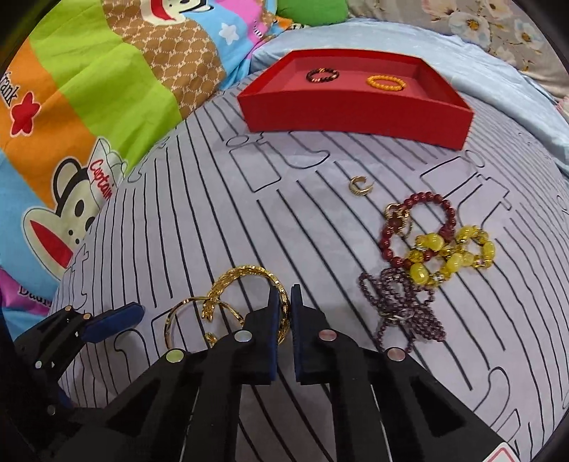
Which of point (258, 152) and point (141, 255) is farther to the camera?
point (258, 152)

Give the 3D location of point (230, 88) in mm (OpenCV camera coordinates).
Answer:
(-108, -295, 348)

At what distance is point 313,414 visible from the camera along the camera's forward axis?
0.093 meters

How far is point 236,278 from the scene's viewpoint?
0.146 metres

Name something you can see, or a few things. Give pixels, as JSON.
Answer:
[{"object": "twisted gold bangle", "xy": [245, 275]}]

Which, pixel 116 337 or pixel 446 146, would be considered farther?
pixel 446 146

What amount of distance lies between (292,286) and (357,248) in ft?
0.168

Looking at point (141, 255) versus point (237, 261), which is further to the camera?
point (141, 255)

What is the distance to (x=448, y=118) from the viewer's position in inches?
5.44

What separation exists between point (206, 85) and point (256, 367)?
0.448 metres

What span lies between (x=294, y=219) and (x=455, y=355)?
146mm

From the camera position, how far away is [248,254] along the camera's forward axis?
0.503ft

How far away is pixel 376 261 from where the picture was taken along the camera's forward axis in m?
0.132

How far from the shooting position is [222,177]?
0.656ft

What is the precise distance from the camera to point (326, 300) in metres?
0.127

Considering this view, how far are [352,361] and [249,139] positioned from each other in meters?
0.232

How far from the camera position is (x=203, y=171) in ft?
0.697

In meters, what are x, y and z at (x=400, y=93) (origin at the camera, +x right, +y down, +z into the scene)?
(0.169, -0.215, 0.240)
